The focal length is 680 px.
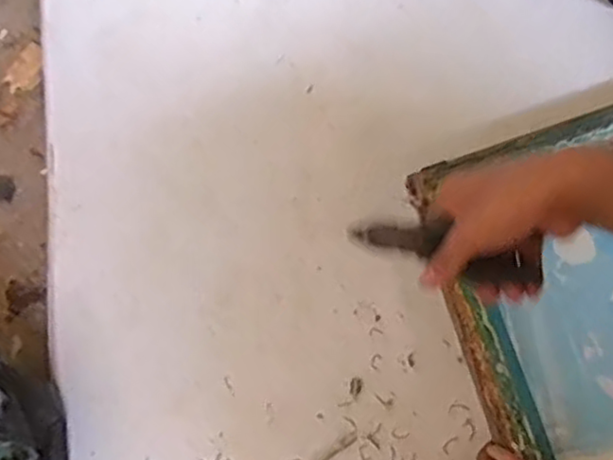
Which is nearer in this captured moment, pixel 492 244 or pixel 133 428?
pixel 492 244

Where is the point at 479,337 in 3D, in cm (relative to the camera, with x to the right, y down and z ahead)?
(14.7, 9.0, 56.9)

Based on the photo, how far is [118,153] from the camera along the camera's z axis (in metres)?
0.694

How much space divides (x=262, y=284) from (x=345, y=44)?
10.40 inches

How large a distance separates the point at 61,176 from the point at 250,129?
185 millimetres

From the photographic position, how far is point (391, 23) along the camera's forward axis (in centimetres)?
71.0

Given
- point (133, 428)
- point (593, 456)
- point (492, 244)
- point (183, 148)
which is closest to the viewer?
point (492, 244)

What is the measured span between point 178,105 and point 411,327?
0.324m

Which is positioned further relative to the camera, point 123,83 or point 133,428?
point 123,83

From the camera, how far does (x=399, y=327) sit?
0.620 metres

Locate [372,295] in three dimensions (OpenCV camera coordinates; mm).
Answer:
(63, 60, 634)

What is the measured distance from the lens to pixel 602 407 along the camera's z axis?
562 mm

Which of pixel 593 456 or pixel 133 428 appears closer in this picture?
pixel 593 456

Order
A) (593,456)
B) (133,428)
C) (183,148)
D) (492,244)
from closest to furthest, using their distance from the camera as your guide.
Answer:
(492,244) → (593,456) → (133,428) → (183,148)

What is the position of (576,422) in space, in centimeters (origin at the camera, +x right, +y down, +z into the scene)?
(22.9, 16.3, 56.2)

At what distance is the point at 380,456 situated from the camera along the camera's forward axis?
1.931ft

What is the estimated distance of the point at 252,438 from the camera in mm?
609

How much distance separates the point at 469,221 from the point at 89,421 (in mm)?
379

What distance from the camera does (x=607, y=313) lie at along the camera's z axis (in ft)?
1.925

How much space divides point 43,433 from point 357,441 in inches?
9.79

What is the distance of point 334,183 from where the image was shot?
67.1 centimetres

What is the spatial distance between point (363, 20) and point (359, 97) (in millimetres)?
92

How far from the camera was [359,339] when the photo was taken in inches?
24.56
